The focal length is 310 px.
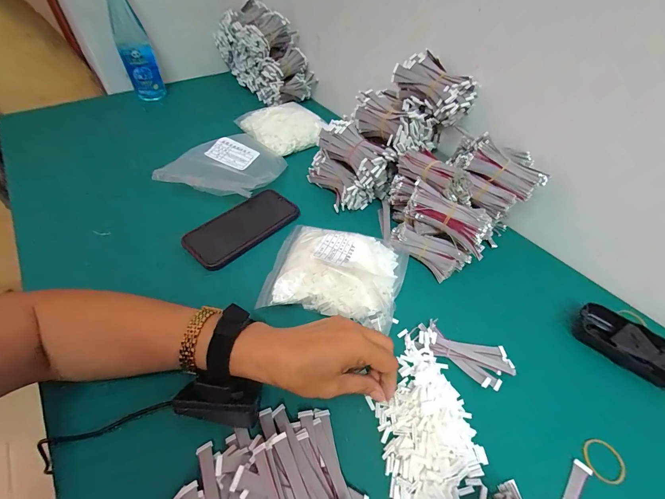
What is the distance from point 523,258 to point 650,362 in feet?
0.562

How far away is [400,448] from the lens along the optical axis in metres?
0.273

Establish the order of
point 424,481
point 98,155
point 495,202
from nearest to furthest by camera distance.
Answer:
point 424,481 → point 495,202 → point 98,155

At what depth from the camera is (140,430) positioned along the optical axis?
0.928 ft

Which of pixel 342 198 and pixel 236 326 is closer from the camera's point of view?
pixel 236 326

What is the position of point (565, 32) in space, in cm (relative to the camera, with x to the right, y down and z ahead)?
(33.6, -31.2, 44.4)

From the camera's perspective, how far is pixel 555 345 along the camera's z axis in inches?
16.43

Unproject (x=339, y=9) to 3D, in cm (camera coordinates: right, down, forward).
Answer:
(1.3, -45.3, 58.1)

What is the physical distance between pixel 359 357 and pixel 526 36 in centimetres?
53.1

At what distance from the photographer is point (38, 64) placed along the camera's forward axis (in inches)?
27.06

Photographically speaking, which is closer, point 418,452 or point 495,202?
point 418,452

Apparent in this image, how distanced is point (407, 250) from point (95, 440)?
15.00 inches

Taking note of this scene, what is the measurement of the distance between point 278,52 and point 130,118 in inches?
15.78

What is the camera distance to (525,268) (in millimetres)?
445

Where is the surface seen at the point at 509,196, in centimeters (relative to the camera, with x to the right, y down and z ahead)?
(22.6, -6.8, 39.5)

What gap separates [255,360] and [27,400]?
107.7 centimetres

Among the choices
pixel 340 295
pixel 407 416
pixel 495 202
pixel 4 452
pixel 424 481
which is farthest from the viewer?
pixel 4 452

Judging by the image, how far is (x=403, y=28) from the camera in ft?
2.094

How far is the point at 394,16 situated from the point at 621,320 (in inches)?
24.91

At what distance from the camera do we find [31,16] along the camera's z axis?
2.118ft

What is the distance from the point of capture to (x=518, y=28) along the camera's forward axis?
0.450 metres

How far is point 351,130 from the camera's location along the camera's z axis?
44.9 cm

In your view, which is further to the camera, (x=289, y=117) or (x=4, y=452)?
(x=4, y=452)
